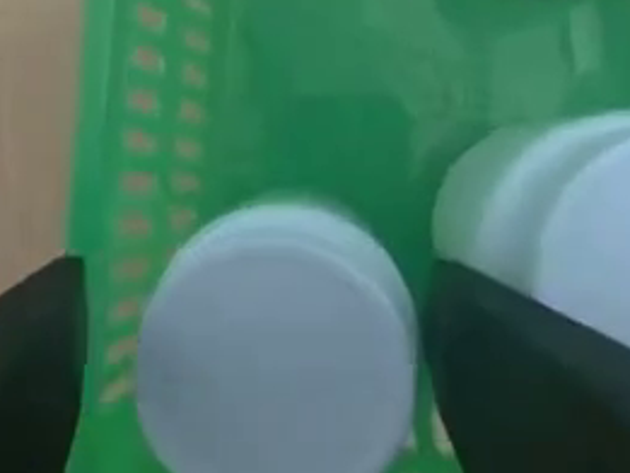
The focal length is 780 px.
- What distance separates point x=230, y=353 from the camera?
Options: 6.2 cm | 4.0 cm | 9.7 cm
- 9.7 cm
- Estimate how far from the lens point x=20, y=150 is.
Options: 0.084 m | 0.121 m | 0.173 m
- 0.173 m
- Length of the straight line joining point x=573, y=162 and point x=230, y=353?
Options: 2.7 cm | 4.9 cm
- 4.9 cm
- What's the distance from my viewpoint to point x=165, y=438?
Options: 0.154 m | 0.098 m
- 0.098 m
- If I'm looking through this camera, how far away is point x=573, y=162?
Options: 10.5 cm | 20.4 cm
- 10.5 cm
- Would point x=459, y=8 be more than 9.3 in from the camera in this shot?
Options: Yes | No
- No
